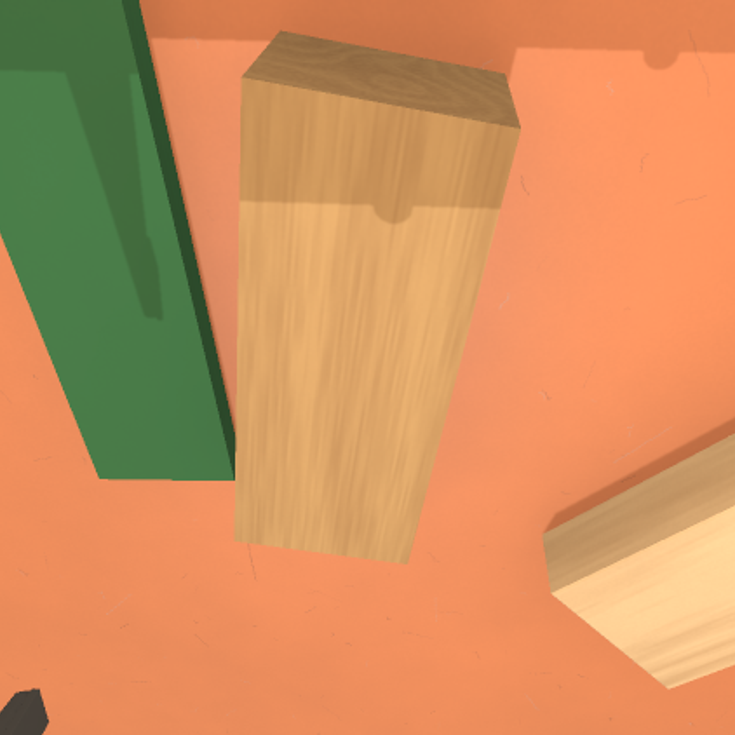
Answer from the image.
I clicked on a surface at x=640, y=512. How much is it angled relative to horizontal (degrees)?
90
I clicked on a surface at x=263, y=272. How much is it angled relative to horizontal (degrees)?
0
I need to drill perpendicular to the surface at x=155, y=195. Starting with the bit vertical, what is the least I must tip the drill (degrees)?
1
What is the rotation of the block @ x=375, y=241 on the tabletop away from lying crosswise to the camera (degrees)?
83
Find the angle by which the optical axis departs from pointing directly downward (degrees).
35
